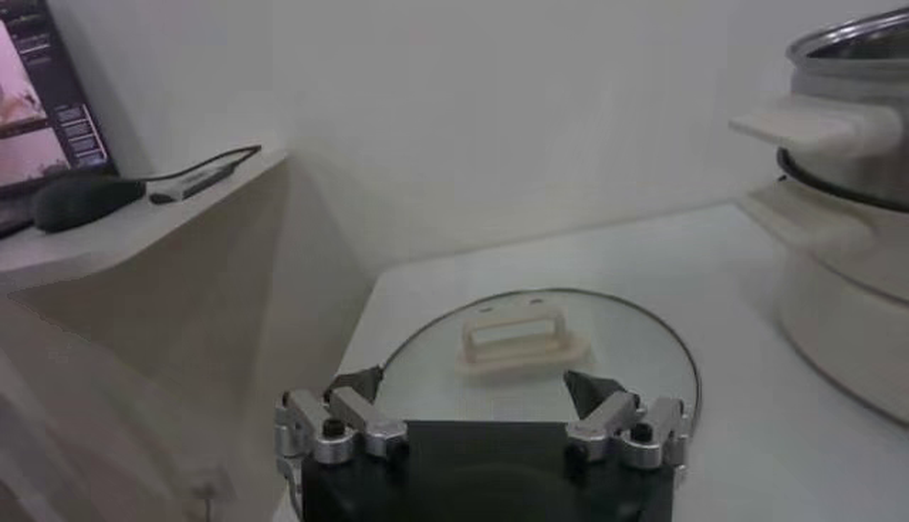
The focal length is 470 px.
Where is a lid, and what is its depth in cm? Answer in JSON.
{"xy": [477, 369], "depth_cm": 38.6}
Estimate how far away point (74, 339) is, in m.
0.759
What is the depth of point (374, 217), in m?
0.651
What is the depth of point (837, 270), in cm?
28.9
